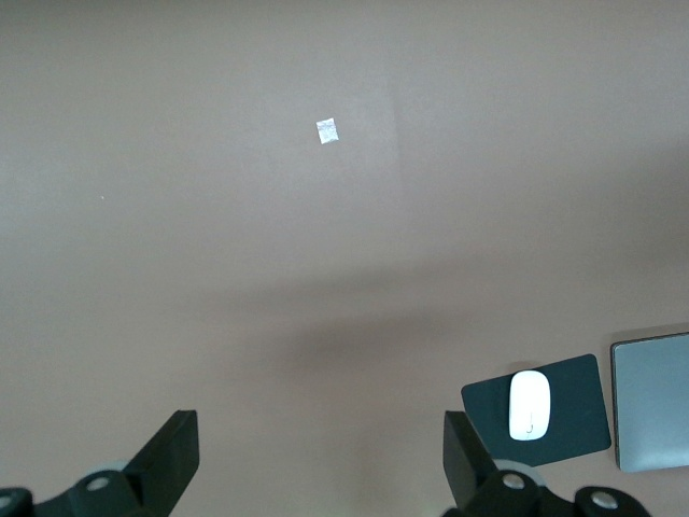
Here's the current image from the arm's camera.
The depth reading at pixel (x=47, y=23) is 0.540 m.
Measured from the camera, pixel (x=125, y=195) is 0.581 m away.
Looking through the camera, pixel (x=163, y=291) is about 0.604 m away.
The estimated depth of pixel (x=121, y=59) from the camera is 0.547 m.
